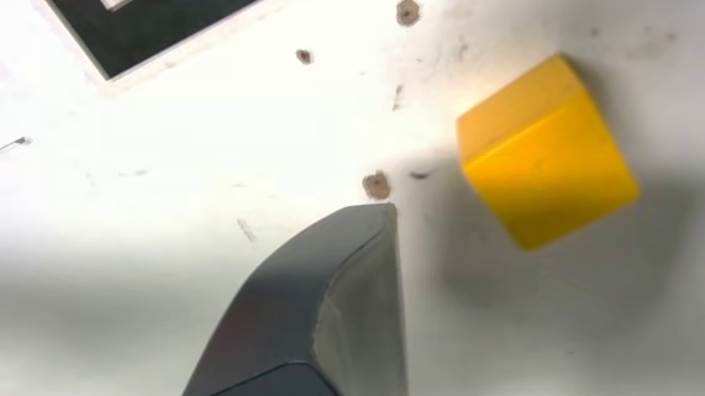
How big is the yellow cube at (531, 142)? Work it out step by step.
True span ≈ 5.4 cm
Edges: (501, 88), (579, 227)
Apparent span = √((579 − 501)² + (227 − 88)²) = 159 px
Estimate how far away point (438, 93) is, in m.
0.172
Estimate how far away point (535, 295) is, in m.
0.224
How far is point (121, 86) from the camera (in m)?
0.179
